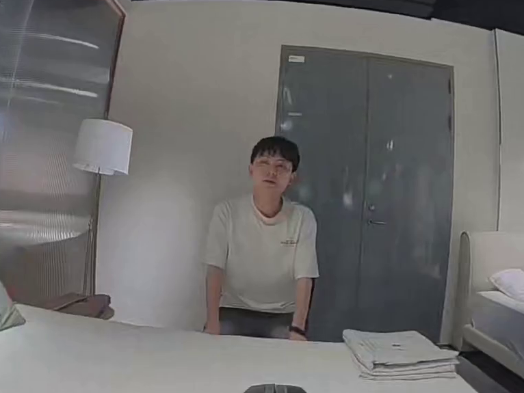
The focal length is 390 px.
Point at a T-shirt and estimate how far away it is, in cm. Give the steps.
Pixel: (260, 253)
Endpoints: (205, 246), (316, 260)
Size in the image = √((316 - 205)² + (260 - 246)²) = 112 px
Physical size ≈ 43.6 cm
Distance = focal length × physical size / size in the image = 390 × 43.6 / 112 = 151.8 cm
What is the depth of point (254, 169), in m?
1.509
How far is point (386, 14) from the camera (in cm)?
290.5
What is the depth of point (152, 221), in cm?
280.4
